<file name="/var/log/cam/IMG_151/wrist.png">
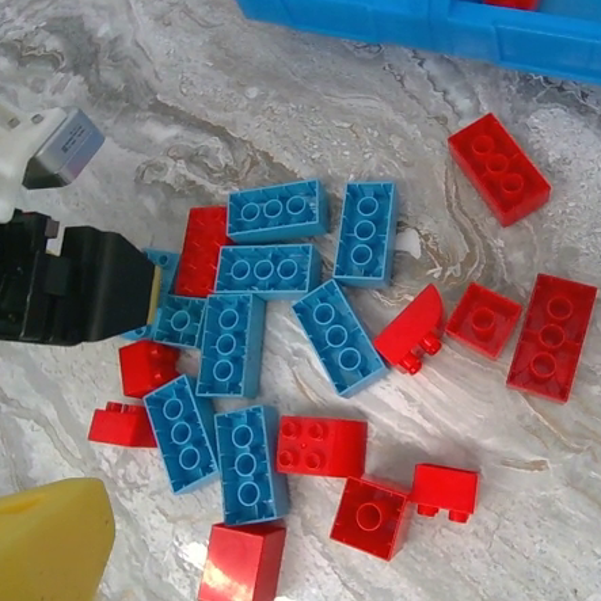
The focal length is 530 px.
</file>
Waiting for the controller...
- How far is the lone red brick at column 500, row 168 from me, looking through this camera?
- 12.4 in
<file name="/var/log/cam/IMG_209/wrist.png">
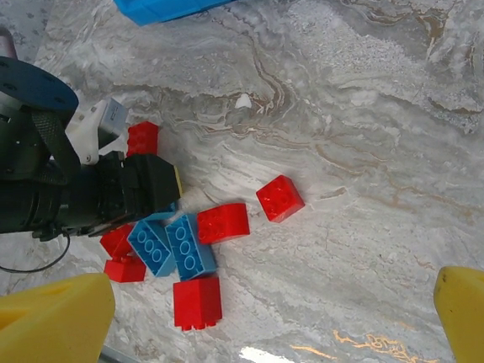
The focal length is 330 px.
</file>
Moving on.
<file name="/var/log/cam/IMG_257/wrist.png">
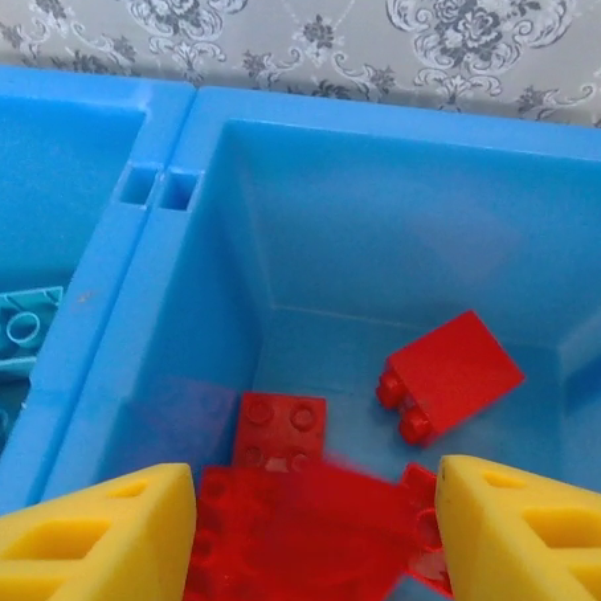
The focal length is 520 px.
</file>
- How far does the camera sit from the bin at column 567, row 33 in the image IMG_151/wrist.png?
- 11.4 in
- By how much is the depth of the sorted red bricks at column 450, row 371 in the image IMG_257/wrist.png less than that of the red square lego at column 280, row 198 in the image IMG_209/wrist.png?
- 4.3 in
